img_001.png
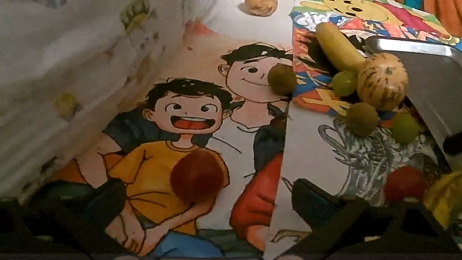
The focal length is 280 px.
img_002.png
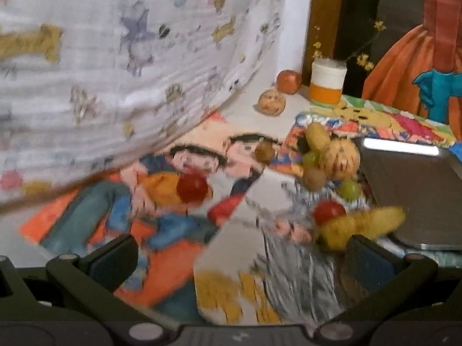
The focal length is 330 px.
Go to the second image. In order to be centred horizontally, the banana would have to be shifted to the left.
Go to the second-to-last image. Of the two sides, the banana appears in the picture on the right.
